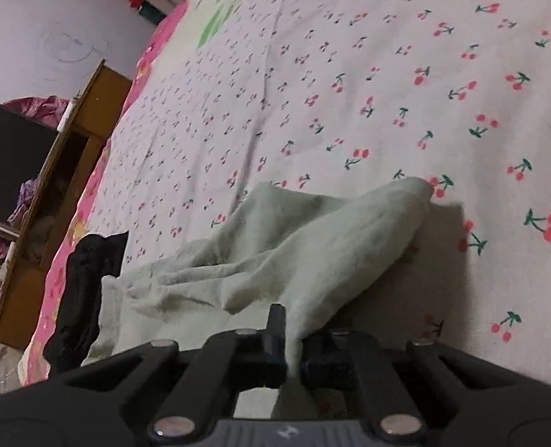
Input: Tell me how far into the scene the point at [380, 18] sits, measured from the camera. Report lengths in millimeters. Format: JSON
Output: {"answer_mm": 270}
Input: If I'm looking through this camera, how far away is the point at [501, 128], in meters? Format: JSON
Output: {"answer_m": 0.154}
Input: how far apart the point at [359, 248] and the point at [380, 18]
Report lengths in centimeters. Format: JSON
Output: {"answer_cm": 22.2}
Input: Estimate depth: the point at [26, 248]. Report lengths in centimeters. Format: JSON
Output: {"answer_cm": 138.2}
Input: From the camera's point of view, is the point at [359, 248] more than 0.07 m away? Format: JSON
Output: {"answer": true}
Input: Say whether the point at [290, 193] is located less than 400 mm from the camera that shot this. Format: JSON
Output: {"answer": true}
